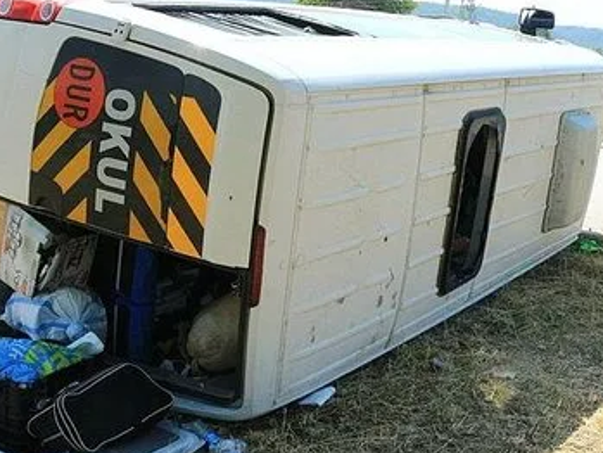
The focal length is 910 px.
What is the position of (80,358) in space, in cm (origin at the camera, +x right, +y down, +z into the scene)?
(-100, 60, 408)

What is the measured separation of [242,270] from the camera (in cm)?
374

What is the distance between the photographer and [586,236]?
848 cm

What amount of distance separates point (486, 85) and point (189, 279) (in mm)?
2009

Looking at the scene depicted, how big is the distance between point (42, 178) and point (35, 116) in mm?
283

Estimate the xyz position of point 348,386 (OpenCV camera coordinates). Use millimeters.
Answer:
(243, 836, 4779)

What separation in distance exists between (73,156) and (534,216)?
394cm

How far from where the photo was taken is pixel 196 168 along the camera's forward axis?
3678mm

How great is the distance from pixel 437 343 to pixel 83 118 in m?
2.69

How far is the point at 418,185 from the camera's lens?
4.71 m

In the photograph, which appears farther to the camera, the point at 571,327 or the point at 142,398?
the point at 571,327

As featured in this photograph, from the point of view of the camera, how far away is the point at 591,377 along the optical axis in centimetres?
527

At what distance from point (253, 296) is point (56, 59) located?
1365 millimetres

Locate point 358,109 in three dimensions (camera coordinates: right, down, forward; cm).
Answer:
(25, -52, 404)

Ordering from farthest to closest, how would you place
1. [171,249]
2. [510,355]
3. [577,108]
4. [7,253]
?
1. [577,108]
2. [510,355]
3. [7,253]
4. [171,249]

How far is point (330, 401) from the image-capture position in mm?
4556

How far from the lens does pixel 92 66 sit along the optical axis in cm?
387

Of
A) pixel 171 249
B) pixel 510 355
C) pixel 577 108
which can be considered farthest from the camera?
pixel 577 108

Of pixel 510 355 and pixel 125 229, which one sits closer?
pixel 125 229

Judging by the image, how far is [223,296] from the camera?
448cm

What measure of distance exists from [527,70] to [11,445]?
3879 millimetres

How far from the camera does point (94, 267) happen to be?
15.5 ft
